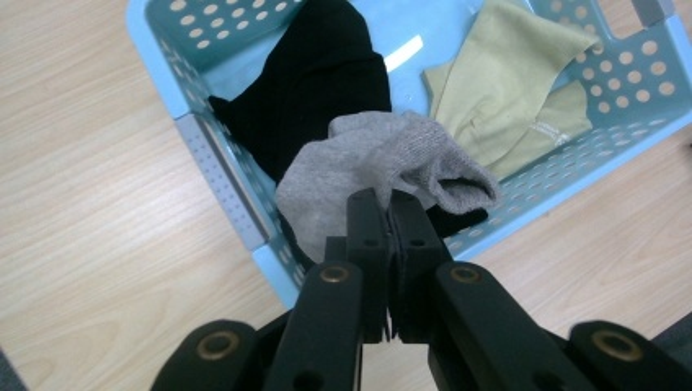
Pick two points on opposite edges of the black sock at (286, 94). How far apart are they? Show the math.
True span ~ 12.1 cm
Opposite edges: (230, 131), (370, 41)
Span in pixels = sqrt((370 - 230)**2 + (131 - 41)**2) = 166 px
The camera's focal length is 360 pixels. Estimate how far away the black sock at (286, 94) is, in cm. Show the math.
Distance = focal length * true span / span in pixels = 360 * 12.1 / 166 = 26.2 cm
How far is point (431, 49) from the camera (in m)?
0.282
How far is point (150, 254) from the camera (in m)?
0.258
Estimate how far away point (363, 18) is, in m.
0.264
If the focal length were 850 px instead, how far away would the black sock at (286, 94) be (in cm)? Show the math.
Distance = focal length * true span / span in pixels = 850 * 12.1 / 166 = 62.0 cm
